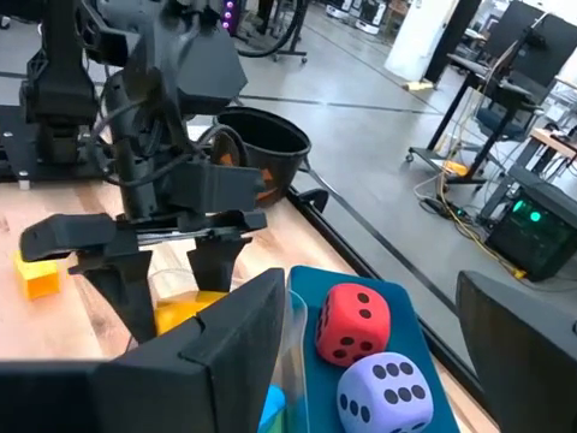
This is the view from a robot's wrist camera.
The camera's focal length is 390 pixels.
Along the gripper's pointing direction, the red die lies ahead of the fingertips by 31.1 centimeters.
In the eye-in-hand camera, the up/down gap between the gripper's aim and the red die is 23.0 centimeters down.
